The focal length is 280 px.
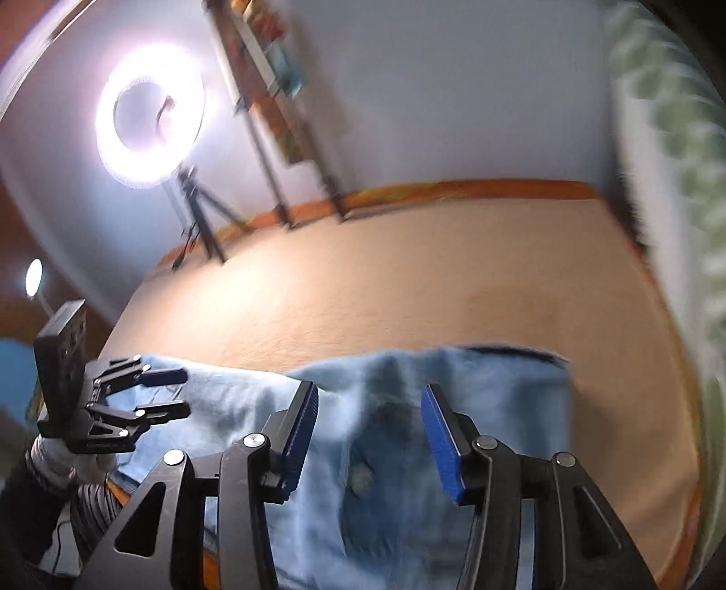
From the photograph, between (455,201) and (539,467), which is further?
(455,201)

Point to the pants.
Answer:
(499,409)

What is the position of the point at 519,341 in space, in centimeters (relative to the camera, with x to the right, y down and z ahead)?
(14.2, 2.7, 22.7)

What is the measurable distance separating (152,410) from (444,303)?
28.4 cm

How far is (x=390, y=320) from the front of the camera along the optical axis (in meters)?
0.292

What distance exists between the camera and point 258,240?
1.710 ft

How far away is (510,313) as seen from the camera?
0.816ft

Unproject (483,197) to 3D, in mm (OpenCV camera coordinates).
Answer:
(191, -184, 391)

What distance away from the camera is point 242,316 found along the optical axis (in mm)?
379

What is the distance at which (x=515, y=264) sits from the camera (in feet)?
0.934

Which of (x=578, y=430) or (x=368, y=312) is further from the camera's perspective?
(x=368, y=312)

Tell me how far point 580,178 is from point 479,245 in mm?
313

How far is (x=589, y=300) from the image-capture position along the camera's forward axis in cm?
22.2

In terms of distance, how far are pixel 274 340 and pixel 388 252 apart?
18.6 centimetres

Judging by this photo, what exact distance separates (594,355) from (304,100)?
550 millimetres

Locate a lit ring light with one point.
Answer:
(149,113)

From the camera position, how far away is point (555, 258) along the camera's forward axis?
0.270 meters

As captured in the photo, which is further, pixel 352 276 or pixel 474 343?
pixel 352 276

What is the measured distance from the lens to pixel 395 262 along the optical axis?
1.144ft
